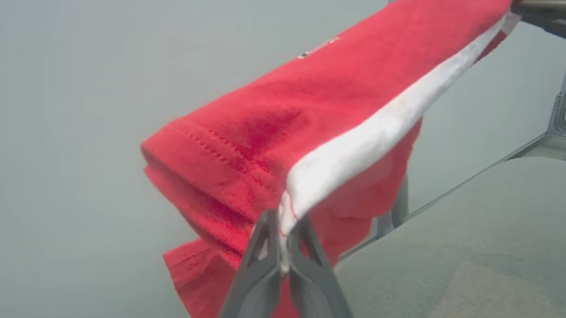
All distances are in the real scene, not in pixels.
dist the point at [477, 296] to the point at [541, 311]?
59 millimeters
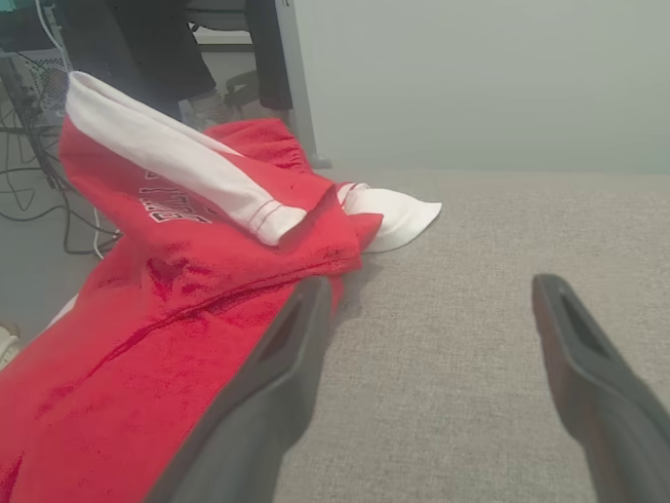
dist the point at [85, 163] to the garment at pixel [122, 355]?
107 millimeters
